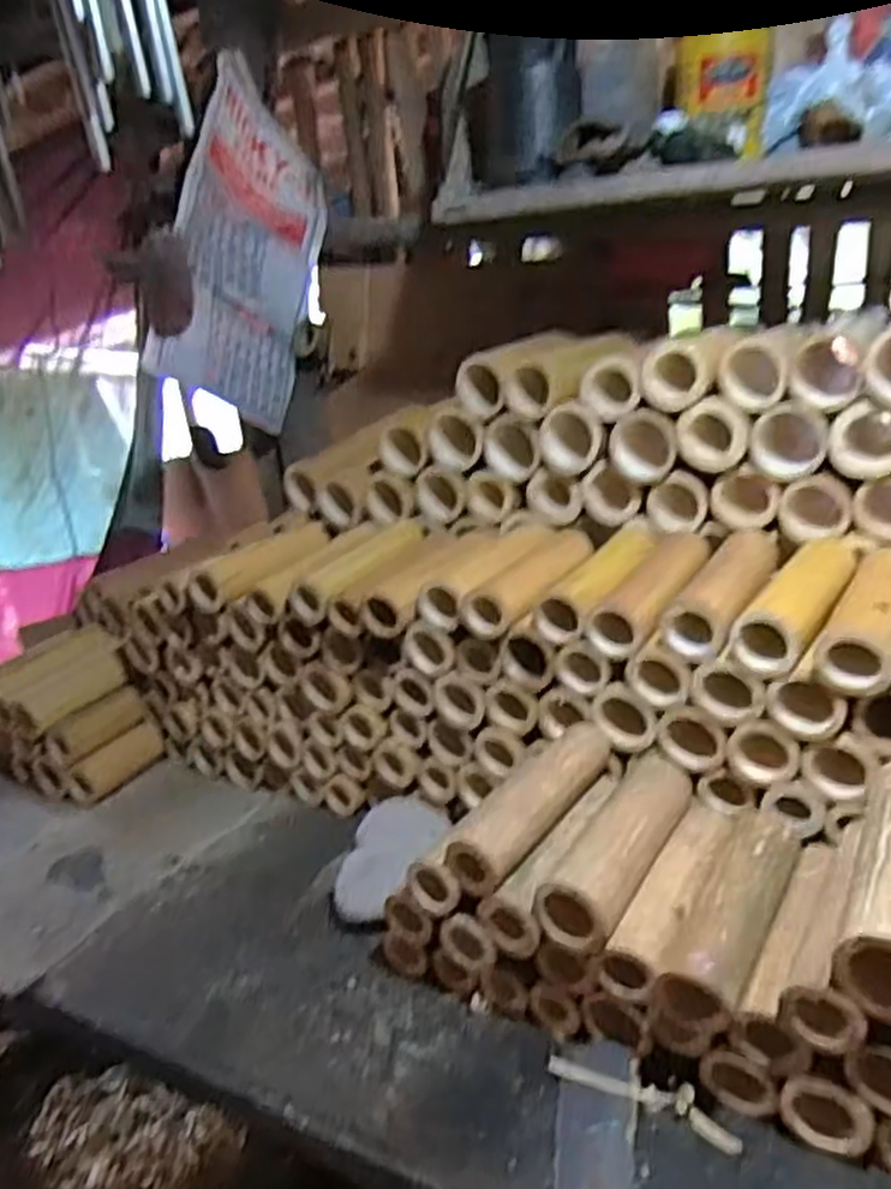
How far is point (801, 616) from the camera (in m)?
0.667
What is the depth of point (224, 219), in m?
1.133
